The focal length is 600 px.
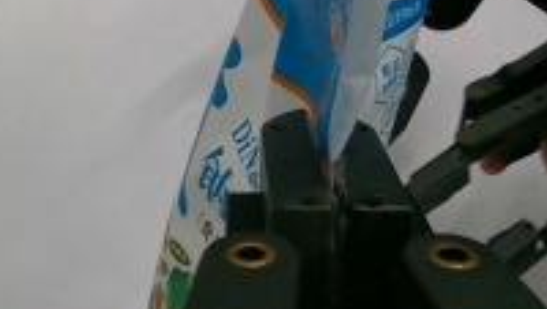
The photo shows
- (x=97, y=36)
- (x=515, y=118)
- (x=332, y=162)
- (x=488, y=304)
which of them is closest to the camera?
(x=488, y=304)

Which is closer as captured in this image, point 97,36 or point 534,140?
point 534,140

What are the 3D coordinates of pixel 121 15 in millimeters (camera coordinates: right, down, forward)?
(-100, -92, 386)

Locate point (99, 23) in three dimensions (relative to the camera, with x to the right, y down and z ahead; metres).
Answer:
(-0.111, -0.084, 0.376)

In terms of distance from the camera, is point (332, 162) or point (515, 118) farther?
point (515, 118)

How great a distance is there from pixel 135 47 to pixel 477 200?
0.798 feet

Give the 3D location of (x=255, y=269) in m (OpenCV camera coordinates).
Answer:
(-0.002, 0.014, 0.072)

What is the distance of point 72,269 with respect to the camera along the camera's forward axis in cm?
27.9

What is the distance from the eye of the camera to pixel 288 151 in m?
0.098

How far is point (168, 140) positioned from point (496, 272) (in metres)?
0.284

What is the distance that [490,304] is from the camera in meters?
0.066

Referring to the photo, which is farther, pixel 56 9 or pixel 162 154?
pixel 56 9

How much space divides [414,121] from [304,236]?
351mm

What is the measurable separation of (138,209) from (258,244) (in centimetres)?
24.4

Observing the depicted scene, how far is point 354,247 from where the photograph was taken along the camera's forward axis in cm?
8.2

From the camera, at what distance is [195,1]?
418mm

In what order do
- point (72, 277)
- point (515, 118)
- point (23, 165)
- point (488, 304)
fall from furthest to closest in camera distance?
point (23, 165) > point (72, 277) > point (515, 118) > point (488, 304)

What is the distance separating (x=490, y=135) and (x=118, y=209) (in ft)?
0.601

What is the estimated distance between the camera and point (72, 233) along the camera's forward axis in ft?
0.949

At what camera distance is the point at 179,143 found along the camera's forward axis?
342 millimetres

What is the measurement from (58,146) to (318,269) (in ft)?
0.861

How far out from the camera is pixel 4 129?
0.310 metres

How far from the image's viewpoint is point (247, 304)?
0.065 metres
